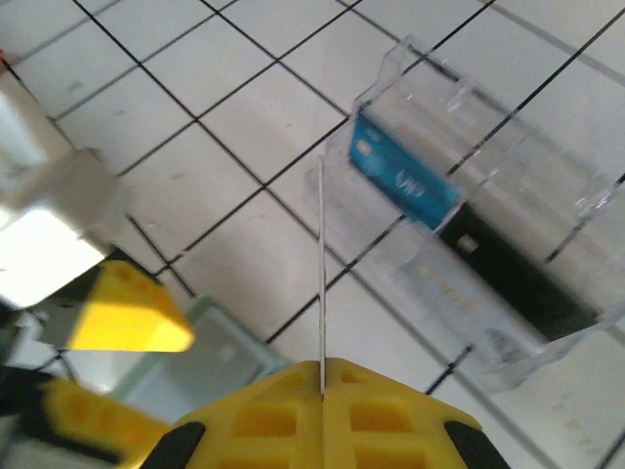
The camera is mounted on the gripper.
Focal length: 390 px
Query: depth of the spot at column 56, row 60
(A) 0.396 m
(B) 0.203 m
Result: A
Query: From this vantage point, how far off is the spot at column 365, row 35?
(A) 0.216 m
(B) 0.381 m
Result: B
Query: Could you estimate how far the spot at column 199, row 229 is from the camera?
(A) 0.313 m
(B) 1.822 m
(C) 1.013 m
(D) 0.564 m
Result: A
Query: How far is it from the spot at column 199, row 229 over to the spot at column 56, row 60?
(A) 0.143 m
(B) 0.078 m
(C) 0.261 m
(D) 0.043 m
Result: C
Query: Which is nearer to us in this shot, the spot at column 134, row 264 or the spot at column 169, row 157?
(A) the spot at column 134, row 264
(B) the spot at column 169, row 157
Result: A
